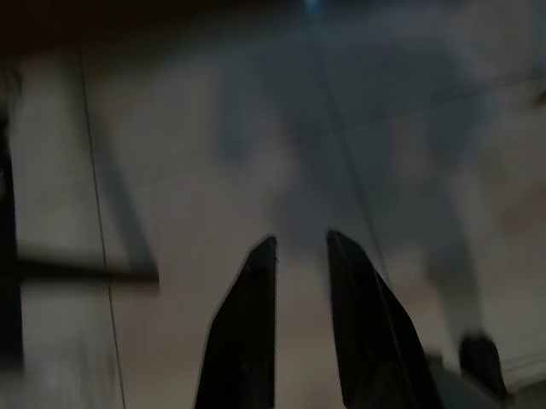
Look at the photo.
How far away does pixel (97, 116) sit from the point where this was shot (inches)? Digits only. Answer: 33.8
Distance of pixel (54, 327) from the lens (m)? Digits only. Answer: 0.735
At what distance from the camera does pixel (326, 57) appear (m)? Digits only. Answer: 0.862
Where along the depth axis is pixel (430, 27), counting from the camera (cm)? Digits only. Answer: 86.3
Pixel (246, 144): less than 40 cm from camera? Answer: Nope.
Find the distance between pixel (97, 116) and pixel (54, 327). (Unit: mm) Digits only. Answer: 502
